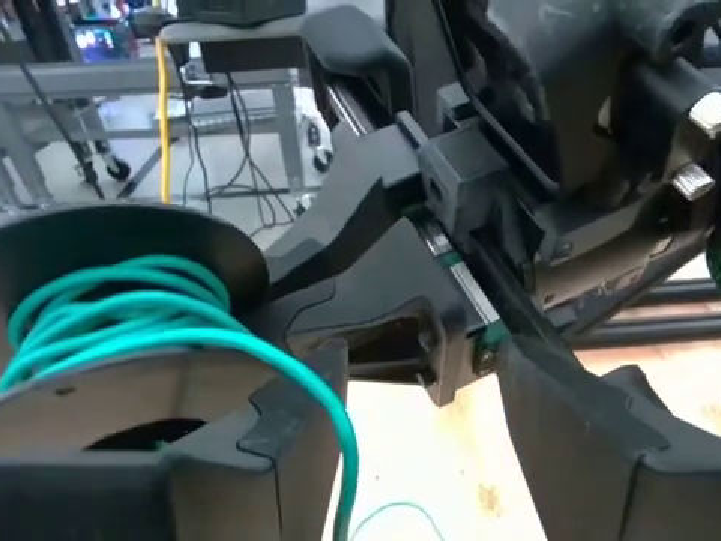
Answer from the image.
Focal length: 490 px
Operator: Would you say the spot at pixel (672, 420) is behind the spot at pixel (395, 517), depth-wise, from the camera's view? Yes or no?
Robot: no
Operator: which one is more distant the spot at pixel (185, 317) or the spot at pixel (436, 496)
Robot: I think the spot at pixel (436, 496).
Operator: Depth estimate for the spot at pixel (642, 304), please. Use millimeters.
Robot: The spot at pixel (642, 304) sits about 479 mm away.
